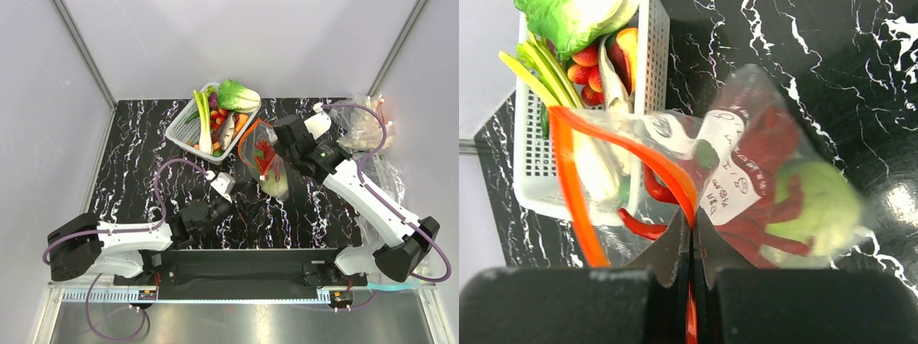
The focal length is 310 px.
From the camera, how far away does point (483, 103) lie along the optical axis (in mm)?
715

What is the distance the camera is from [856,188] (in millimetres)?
347

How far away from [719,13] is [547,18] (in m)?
0.228

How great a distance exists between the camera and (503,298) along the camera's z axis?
33mm

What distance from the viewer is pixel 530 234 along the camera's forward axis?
2.198 feet

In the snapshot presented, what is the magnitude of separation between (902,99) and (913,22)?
0.080m

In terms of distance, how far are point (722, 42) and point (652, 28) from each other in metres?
0.098

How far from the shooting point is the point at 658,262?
0.085m

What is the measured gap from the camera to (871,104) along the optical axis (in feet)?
1.114

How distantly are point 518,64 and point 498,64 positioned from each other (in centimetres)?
18.7

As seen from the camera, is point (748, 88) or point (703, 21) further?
point (703, 21)

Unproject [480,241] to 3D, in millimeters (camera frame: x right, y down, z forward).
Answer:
(-484, 163, 731)

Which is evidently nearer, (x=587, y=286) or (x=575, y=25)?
(x=587, y=286)

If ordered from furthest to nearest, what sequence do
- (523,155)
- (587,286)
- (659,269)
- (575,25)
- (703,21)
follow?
(523,155)
(703,21)
(575,25)
(659,269)
(587,286)

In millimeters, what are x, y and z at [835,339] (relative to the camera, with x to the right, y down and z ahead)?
(14, 16, 29)

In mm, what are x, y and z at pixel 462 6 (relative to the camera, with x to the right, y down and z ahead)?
(-352, -258, 495)

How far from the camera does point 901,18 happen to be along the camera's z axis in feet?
1.069

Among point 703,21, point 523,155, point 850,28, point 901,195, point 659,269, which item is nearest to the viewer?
point 659,269

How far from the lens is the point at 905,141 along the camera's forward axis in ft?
1.060

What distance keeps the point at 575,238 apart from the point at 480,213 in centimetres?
33.1

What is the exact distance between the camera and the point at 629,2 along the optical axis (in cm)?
37.7

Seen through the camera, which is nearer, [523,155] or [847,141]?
[847,141]

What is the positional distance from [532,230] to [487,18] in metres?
0.407
